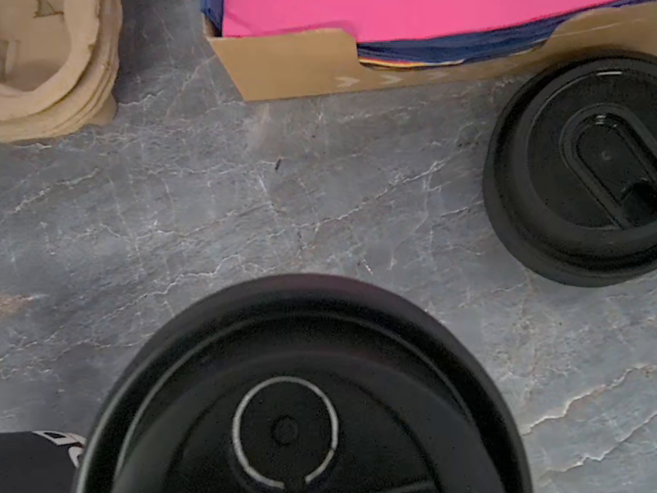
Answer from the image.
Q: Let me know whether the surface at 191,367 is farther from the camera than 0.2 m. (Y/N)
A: N.
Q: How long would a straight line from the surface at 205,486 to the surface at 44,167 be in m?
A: 0.268
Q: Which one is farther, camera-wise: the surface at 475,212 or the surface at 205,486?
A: surface at 475,212
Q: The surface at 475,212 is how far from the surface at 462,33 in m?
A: 0.076
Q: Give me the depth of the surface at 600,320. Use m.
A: 0.250
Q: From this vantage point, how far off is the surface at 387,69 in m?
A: 0.256
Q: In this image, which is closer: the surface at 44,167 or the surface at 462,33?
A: surface at 462,33
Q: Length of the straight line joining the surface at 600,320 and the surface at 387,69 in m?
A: 0.142
